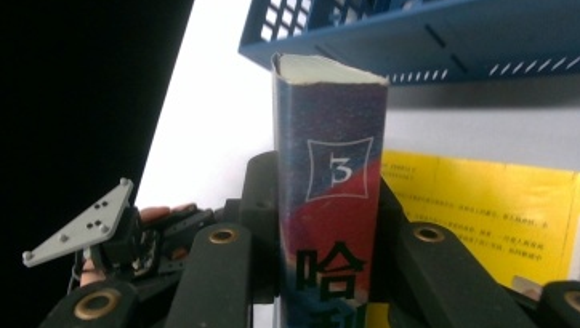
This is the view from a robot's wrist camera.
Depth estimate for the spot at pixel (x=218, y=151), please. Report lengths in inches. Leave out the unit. 18.0
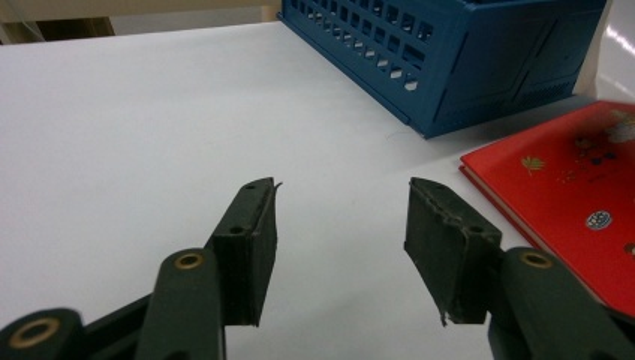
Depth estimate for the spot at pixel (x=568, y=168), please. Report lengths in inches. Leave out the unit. 7.5
